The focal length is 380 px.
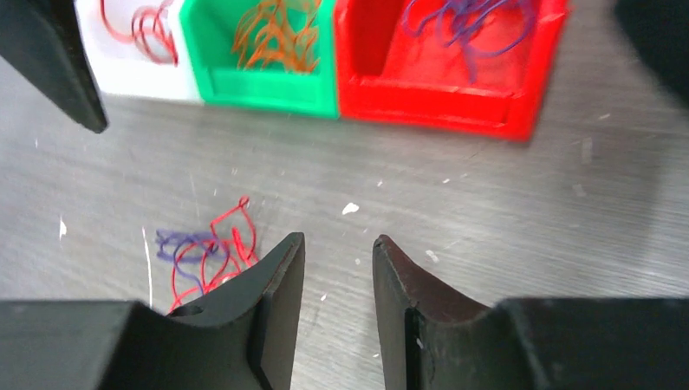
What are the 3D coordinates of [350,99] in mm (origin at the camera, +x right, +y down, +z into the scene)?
(4, -62, 245)

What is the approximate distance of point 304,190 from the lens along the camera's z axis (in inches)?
11.02

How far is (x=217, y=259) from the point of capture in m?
0.284

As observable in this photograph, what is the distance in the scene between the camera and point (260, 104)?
0.908 ft

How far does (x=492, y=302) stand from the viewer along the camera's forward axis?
0.218 meters

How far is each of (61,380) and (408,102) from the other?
0.223 metres

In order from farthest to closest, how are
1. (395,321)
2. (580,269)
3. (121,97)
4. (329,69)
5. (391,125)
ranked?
1. (121,97)
2. (391,125)
3. (329,69)
4. (580,269)
5. (395,321)

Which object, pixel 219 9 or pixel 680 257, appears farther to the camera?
pixel 219 9

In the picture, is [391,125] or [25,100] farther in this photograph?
[25,100]

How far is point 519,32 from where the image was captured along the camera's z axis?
261 millimetres

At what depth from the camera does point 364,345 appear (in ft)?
0.763

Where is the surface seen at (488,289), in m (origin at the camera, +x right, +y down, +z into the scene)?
(0.085, 0.056, 0.221)

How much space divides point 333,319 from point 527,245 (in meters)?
0.129

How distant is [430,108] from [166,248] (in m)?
0.231

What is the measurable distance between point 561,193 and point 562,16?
10.0 centimetres

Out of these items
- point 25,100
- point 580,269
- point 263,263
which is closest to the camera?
point 263,263

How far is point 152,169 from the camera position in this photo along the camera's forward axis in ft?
1.096

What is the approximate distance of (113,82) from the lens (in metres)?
0.332

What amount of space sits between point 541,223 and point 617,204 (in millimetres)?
42

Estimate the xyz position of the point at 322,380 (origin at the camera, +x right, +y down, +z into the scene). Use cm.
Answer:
(-1.4, 11.7, 23.4)

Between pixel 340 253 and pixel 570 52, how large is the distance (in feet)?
0.677

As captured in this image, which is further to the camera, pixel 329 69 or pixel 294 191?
pixel 294 191

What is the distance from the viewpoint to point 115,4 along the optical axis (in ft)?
1.079
